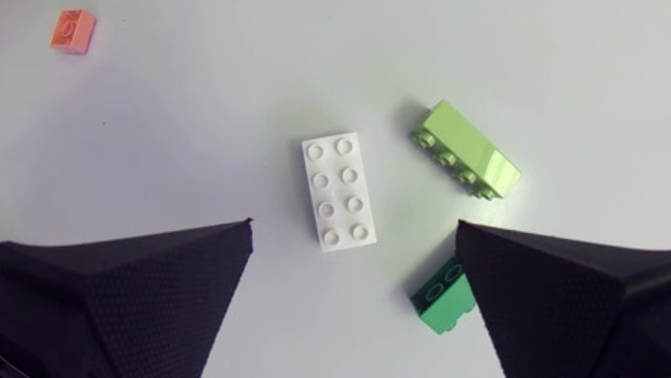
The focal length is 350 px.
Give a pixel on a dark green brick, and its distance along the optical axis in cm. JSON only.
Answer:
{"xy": [442, 298], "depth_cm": 17.8}

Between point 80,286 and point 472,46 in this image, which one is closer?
point 80,286

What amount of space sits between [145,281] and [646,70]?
360mm

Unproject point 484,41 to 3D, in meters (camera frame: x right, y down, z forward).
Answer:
(0.100, -0.097, 0.201)

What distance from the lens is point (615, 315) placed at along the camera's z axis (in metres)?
0.04

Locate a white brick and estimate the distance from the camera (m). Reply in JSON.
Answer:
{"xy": [343, 191], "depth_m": 0.189}

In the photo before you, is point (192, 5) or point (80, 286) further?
point (192, 5)

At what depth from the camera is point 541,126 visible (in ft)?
0.67

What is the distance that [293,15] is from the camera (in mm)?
203

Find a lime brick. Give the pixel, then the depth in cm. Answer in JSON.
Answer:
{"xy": [467, 148], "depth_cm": 17.4}

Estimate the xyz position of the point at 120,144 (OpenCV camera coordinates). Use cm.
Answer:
(-15.4, -2.6, 21.0)

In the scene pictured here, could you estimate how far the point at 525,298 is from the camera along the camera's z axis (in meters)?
0.07

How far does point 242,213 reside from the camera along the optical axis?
0.21 meters

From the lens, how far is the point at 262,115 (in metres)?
0.21

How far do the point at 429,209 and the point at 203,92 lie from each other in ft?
0.53

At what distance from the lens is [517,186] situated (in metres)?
0.20

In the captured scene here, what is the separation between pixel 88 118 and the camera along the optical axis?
21.0 centimetres

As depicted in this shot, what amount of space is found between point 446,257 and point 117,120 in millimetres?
245

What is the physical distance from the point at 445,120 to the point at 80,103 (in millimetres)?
263
